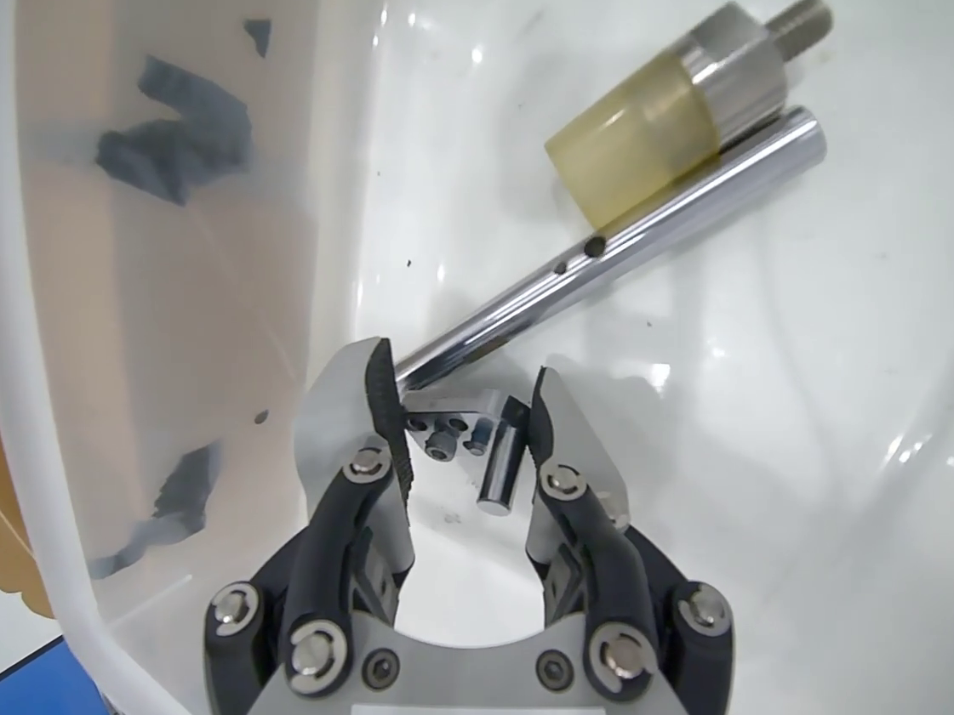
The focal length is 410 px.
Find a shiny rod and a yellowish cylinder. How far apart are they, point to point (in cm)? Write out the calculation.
Shiny rod: at (787, 147), depth ≈ 8.4 cm
Yellowish cylinder: at (651, 128), depth ≈ 8.7 cm
Offset across the image ≈ 2.9 cm
Depth offset = 8.7 − 8.4 = 0.3 cm
Total distance = √(offset across the image² + depth offset²) = √(2.9² + 0.3²) = 2.9 cm
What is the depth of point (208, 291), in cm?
12.0
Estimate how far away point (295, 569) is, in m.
0.073
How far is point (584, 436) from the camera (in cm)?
10.4
